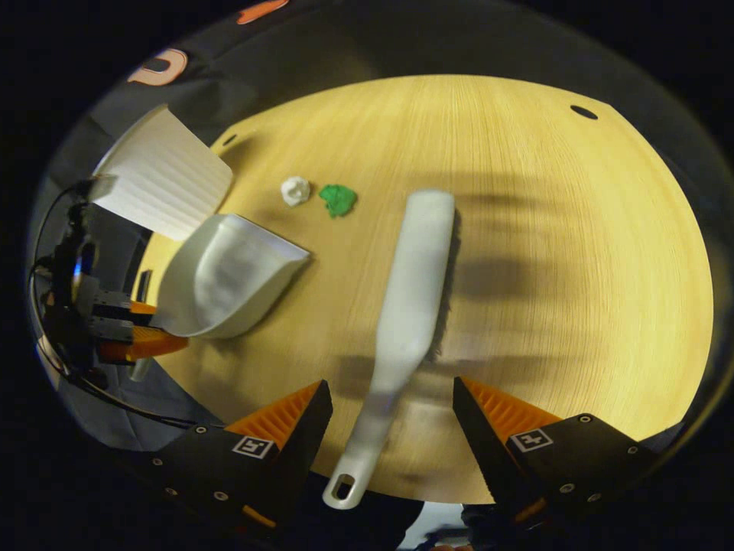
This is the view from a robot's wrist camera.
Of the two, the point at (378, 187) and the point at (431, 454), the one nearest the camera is the point at (431, 454).
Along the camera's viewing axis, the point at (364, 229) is 228 millimeters out.
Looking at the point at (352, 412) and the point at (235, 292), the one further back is the point at (235, 292).
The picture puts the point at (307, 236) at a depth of 247 millimeters.
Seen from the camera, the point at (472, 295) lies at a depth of 179 millimeters.
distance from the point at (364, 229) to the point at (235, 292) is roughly 154 millimeters
